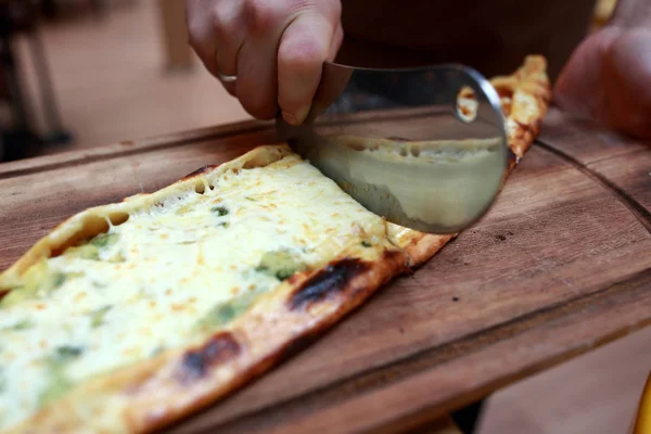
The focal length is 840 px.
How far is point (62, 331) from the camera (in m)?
0.43
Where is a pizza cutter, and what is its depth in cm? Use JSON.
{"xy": [408, 141], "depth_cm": 51.7}
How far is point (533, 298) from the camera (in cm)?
48.8
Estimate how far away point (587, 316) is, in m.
0.48
